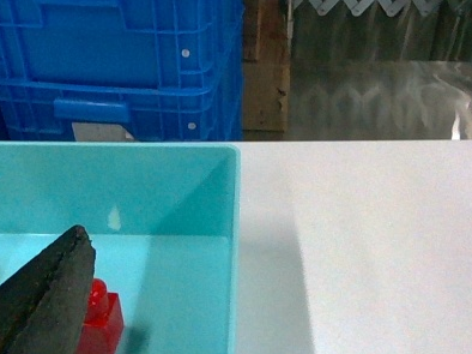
How far should you strafe to line up with the red block in cm? 10.9 centimetres to the left
Depth of the blue box at pixel (157, 205) from the viewer in cm? 44.3 centimetres
Give me the range from the camera to the red block. Use cm. 33.0 centimetres
